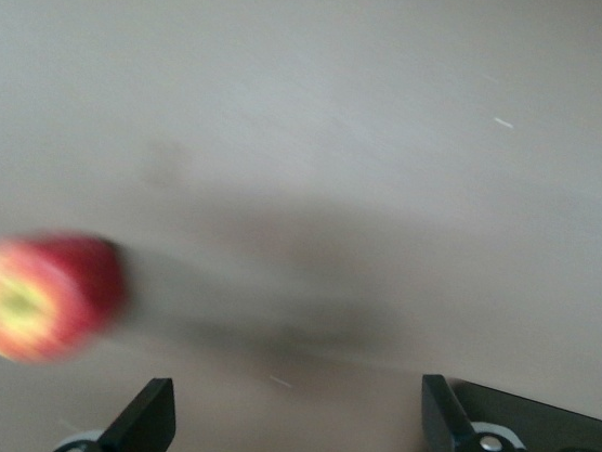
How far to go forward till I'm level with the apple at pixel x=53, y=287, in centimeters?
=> 4.9 centimeters
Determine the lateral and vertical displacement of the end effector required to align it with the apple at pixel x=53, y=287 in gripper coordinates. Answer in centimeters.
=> 12.9 centimeters to the left / 2.7 centimeters up
